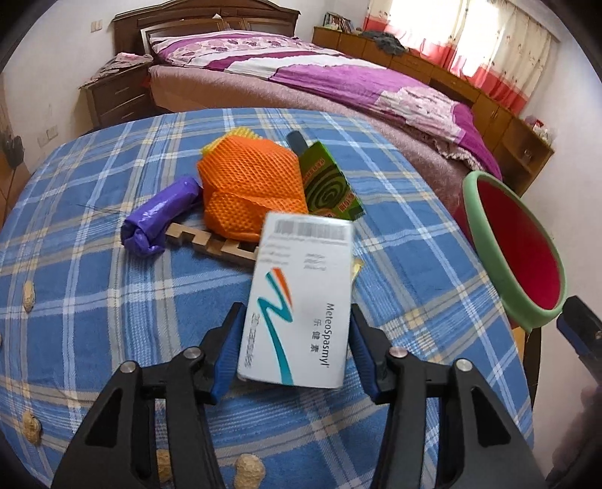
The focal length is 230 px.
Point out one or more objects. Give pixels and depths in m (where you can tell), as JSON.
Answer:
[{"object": "green coil box", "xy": [331, 187], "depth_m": 0.170}, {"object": "white medicine box", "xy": [301, 300], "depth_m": 0.106}, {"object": "bed", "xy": [301, 75], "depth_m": 0.696}, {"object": "purple roll", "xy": [161, 214], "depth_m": 0.133}, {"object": "orange mesh wrapper", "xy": [248, 187]}, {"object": "blue plaid tablecloth", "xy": [94, 319]}]

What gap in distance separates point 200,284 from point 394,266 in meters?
0.14

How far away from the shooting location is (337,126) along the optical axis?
304mm

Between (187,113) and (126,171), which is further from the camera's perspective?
(187,113)

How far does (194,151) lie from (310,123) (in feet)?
0.55

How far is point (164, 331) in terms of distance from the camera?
111 millimetres

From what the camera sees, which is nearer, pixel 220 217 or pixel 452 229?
pixel 220 217

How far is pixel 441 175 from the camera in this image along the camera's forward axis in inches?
21.43

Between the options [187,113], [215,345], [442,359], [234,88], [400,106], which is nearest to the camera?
[215,345]

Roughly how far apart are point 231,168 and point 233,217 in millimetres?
36

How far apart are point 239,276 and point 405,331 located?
0.379 feet

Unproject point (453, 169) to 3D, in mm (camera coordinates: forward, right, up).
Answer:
(530, 447, 228)

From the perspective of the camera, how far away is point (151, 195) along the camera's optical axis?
168 mm

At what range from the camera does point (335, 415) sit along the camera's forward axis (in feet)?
0.33

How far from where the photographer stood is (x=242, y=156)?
0.15 m

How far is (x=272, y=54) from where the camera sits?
106.5 centimetres

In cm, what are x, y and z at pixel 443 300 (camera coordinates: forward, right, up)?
(15.6, 11.6, -4.2)

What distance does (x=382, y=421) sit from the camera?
0.327ft
